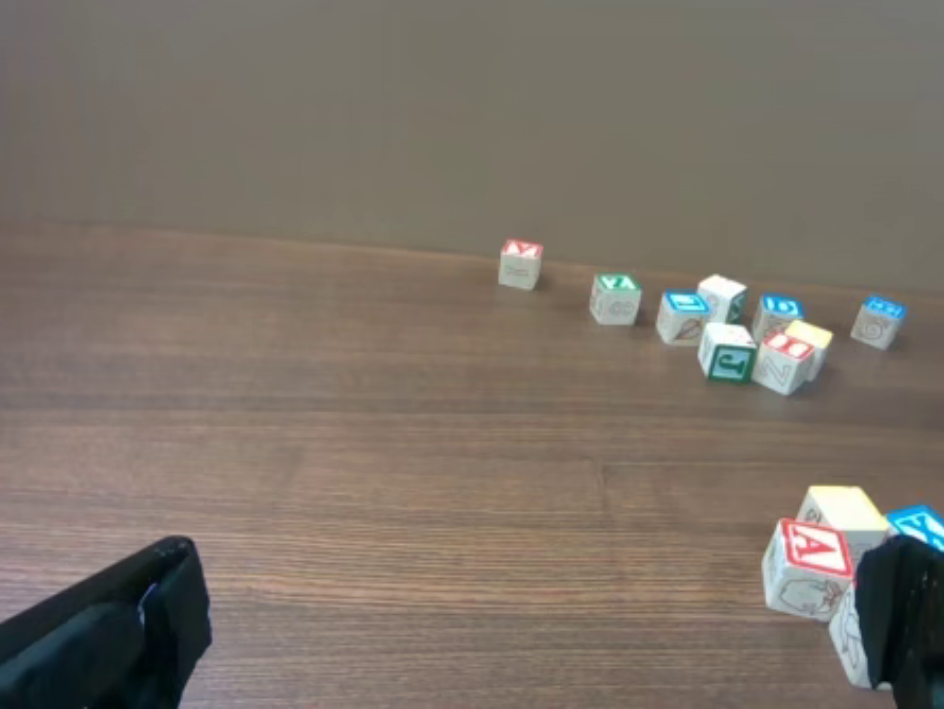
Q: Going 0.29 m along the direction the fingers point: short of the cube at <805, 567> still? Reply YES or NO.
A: NO.
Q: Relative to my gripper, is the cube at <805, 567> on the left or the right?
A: The answer is right.
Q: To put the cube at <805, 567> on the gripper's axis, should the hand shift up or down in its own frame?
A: It's down.
